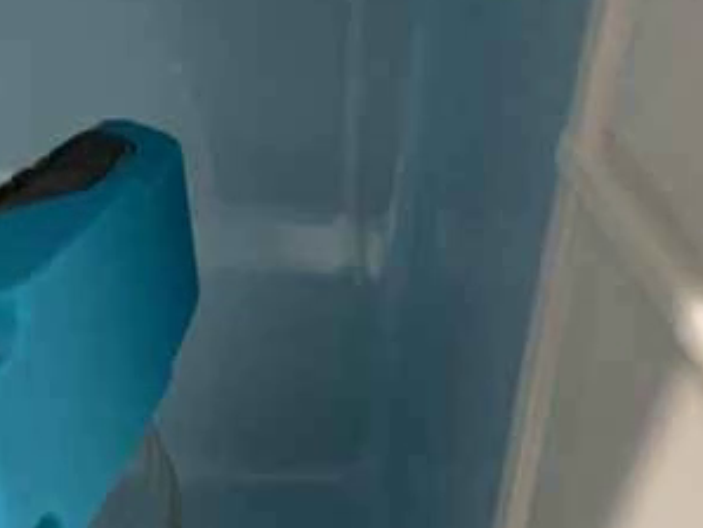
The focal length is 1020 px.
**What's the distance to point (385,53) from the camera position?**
25.8 cm.

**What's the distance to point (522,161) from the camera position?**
16.4 cm.

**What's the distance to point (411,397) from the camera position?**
26.1 cm.

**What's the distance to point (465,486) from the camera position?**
19.9 cm.

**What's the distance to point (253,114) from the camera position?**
26.4 cm.

